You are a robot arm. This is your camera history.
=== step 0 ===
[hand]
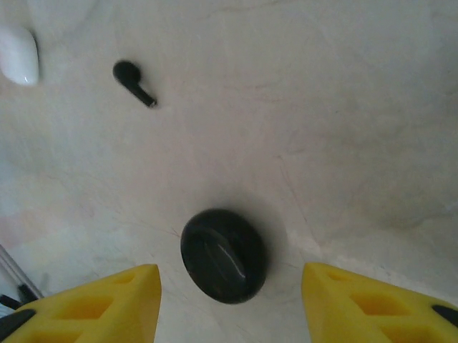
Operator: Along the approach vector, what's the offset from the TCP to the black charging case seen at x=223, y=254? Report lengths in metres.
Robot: 0.033 m
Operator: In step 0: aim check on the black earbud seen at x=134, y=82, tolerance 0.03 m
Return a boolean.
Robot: false
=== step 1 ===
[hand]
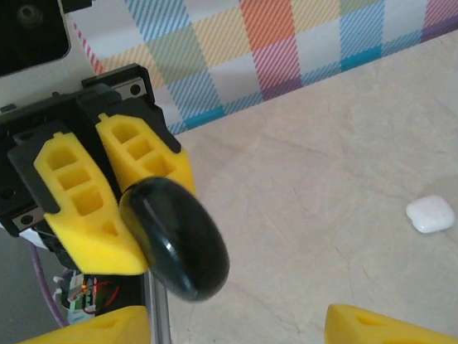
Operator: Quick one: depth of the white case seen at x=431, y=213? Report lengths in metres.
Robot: 0.379 m
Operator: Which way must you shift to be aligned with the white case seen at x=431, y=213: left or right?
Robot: right
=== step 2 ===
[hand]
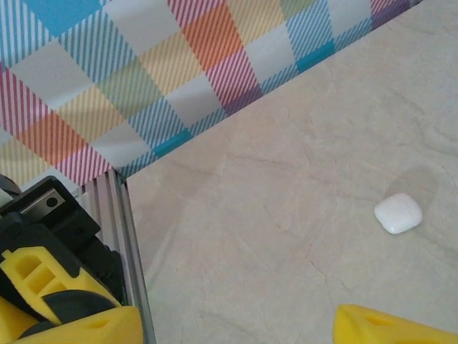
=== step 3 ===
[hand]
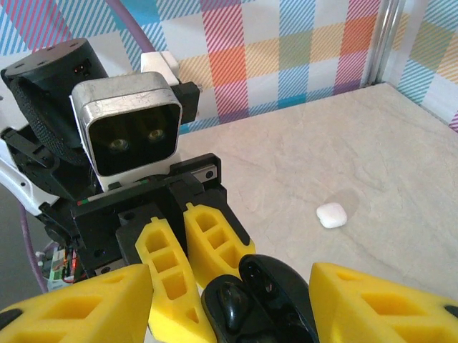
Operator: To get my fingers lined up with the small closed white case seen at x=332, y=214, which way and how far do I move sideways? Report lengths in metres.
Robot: right: 0.178 m
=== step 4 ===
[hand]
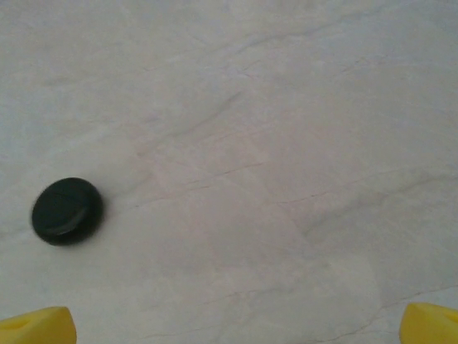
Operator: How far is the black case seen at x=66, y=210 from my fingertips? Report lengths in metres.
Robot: 0.170 m
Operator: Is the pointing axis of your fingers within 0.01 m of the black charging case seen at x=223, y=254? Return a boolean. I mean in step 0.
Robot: false
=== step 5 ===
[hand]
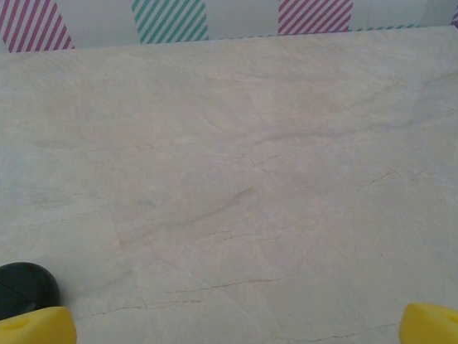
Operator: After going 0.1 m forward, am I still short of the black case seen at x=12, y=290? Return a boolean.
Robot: false
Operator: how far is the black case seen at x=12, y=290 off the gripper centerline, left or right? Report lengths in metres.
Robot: left: 0.115 m
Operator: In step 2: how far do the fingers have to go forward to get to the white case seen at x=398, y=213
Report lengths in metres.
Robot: 0.261 m
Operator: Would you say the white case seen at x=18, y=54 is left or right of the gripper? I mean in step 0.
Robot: left
